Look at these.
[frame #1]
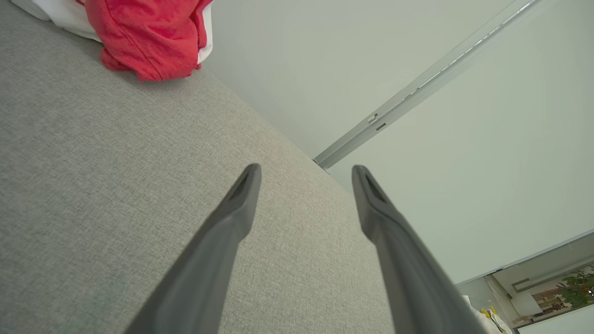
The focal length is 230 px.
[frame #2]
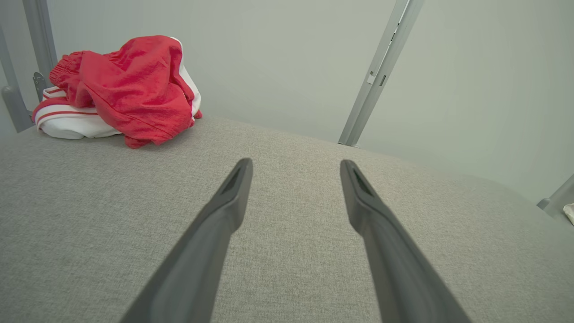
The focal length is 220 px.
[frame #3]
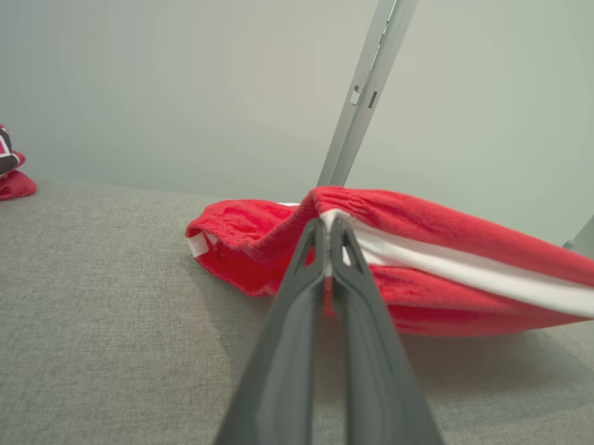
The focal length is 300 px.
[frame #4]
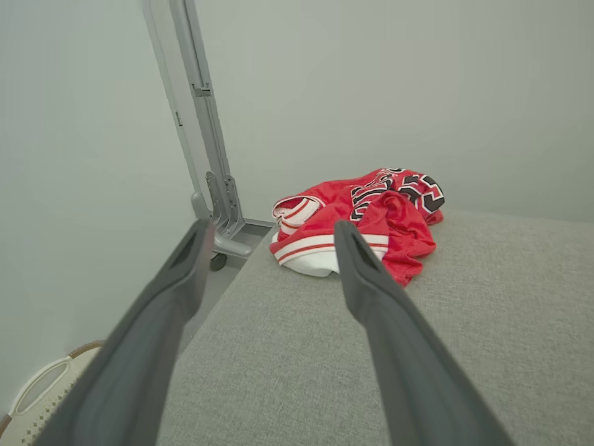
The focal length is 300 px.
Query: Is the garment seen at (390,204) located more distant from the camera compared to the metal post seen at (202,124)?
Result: No.
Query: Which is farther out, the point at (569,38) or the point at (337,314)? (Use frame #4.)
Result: point at (569,38)
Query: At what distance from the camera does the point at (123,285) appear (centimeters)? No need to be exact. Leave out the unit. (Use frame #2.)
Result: 16
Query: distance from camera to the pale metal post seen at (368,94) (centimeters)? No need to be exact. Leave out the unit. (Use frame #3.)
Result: 62
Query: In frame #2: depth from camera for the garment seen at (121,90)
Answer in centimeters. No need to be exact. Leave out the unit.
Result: 26
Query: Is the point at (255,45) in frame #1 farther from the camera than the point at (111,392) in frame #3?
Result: Yes.
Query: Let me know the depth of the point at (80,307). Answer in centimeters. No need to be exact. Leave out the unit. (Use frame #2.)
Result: 15
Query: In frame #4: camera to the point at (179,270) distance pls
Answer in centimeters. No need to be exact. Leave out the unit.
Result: 8
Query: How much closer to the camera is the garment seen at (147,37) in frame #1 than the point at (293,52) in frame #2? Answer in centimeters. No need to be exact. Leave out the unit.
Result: 43
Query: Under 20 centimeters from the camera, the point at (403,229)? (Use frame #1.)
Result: Yes.
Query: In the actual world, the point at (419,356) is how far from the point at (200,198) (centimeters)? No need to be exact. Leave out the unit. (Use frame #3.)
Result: 28
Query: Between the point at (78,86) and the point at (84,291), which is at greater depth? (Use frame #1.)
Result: point at (78,86)
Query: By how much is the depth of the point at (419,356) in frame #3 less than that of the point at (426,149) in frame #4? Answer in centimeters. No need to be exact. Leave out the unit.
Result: 46
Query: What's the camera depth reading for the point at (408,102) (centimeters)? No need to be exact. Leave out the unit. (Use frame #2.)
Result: 73
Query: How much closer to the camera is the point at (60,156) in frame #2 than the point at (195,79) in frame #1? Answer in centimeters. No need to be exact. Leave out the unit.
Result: 9
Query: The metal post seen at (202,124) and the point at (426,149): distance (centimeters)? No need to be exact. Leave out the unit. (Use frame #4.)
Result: 56
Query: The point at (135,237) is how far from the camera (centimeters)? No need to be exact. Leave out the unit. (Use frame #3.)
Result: 26
